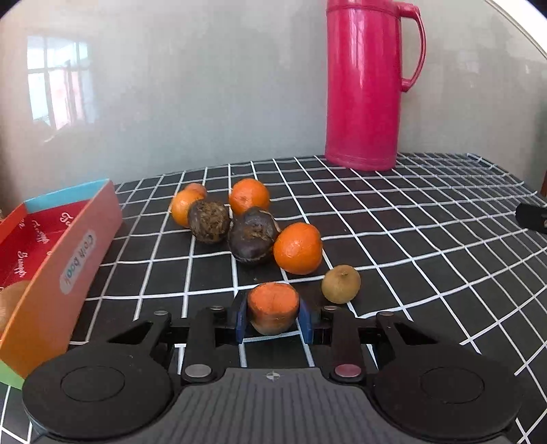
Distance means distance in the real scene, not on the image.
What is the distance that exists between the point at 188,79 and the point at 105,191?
261 millimetres

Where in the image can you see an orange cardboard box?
(51, 269)

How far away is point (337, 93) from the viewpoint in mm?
359

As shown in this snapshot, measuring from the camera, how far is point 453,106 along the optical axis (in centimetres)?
46.5

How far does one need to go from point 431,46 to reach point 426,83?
10.1 cm

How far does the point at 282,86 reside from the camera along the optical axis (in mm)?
404

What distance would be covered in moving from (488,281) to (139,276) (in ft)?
1.054

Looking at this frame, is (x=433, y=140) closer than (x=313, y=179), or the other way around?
(x=313, y=179)

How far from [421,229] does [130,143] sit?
48.5 cm

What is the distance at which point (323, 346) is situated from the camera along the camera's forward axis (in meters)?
0.146

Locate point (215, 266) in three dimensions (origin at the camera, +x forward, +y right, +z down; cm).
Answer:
(21.4, -5.0, 2.6)

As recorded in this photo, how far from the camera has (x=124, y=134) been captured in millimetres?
389

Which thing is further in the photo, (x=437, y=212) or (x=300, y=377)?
(x=437, y=212)

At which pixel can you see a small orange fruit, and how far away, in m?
[273,305], 0.135 m

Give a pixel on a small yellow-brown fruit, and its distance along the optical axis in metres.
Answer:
(341,285), 0.163 metres

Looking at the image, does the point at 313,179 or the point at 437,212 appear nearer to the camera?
the point at 437,212

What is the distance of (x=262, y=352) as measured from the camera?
0.145m

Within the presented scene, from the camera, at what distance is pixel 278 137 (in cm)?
45.5

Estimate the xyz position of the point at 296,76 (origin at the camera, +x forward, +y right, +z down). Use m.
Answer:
(0.398, 0.042, -0.289)

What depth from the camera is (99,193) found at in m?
0.219
